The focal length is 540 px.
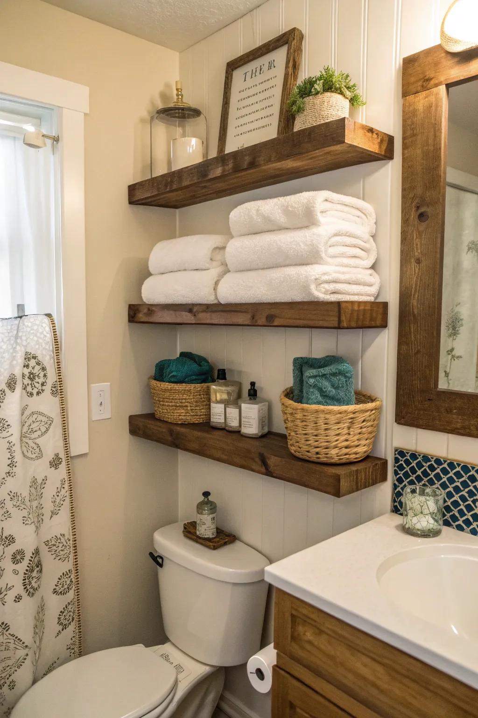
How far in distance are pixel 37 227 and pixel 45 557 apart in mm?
1006

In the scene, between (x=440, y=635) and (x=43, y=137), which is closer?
(x=440, y=635)

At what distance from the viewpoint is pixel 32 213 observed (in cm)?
170

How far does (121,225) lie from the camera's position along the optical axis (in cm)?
181

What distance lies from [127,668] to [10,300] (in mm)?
1121

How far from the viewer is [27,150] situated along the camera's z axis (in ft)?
5.52

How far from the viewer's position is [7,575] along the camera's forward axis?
1.52 meters

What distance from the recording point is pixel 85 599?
1781 mm

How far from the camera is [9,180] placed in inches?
65.0

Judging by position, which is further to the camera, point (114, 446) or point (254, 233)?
point (114, 446)

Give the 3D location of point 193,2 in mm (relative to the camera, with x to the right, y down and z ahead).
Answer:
(-133, -1043, 1588)

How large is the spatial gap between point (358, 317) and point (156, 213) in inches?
38.1

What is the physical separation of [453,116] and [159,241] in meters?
1.04

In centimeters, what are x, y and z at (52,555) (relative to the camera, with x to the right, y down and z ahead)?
(-56, 59, 163)

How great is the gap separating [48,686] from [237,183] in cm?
148

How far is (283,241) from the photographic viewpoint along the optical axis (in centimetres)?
128

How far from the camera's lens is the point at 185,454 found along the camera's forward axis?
6.57 ft

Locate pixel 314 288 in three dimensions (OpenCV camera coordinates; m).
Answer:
(0.17, -0.16, 1.23)

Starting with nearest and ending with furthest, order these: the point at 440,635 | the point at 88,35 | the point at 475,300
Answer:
the point at 440,635 < the point at 475,300 < the point at 88,35

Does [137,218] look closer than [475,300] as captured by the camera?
No

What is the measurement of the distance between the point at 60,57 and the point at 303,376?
1209 millimetres

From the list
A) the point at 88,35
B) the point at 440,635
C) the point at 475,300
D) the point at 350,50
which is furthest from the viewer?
the point at 88,35

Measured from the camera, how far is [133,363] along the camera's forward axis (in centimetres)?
188
